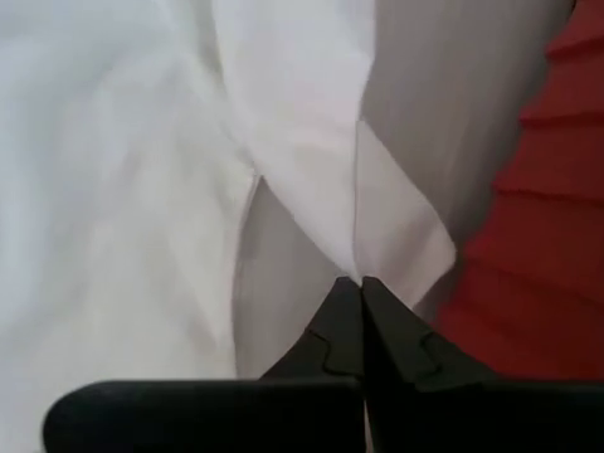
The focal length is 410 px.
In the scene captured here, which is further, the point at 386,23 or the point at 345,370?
the point at 386,23

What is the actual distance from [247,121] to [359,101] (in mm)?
49

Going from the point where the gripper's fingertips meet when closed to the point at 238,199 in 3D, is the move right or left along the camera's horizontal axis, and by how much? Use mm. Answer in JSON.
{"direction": "left", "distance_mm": 40}

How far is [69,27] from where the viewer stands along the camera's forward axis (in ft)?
0.439

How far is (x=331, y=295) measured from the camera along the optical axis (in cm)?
9.3

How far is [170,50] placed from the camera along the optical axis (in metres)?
0.146

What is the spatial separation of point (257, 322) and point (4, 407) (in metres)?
0.097

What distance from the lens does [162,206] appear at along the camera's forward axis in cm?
15.8

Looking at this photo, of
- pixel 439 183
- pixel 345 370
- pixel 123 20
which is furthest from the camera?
pixel 439 183

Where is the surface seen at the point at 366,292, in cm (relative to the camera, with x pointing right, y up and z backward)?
(1.5, -1.5, -9.3)

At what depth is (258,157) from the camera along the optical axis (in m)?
0.162

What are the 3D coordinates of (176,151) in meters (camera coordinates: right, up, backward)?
(-0.047, 0.028, -0.155)

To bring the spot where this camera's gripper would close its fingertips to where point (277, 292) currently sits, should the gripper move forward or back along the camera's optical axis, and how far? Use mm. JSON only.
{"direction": "forward", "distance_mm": 69}

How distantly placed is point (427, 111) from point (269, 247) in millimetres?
95

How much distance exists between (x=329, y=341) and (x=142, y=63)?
0.124 meters

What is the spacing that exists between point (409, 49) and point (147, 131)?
11.6 cm

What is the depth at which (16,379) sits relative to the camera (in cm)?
15.0

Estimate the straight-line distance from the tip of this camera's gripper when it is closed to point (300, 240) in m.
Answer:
0.070

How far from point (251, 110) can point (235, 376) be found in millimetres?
111

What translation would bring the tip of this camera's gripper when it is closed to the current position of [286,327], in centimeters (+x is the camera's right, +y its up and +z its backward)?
(-2.1, -2.6, -7.2)

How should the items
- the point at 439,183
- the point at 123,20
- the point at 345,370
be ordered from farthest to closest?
the point at 439,183
the point at 123,20
the point at 345,370

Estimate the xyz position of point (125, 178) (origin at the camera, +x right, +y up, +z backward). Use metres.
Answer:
(-0.066, 0.018, -0.153)

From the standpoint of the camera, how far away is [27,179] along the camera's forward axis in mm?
143

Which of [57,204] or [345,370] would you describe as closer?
[345,370]

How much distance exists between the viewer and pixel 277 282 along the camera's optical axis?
0.578ft

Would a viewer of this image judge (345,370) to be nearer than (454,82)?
Yes

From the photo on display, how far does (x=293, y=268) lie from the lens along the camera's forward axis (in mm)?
177
